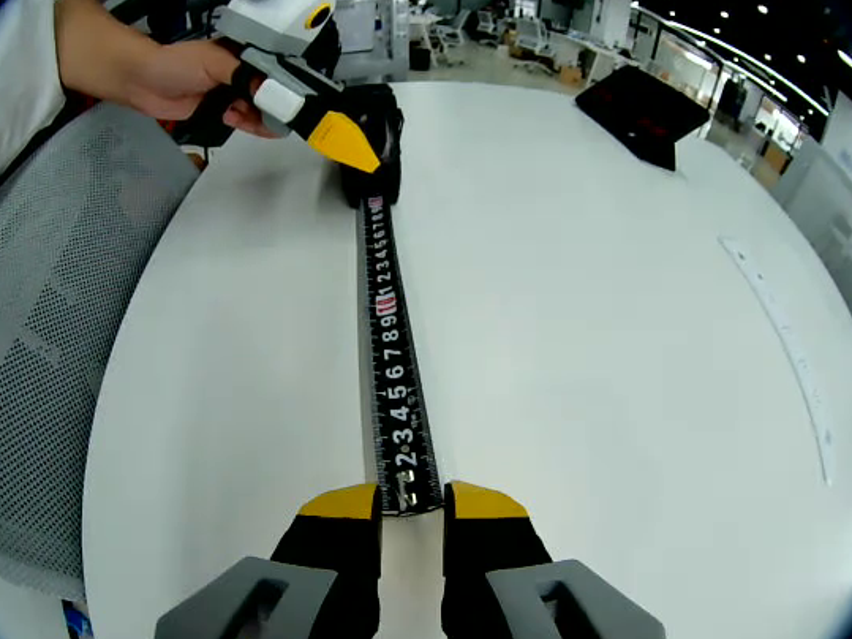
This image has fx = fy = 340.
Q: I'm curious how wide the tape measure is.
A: 2.3 centimetres
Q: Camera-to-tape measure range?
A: 12.0 centimetres
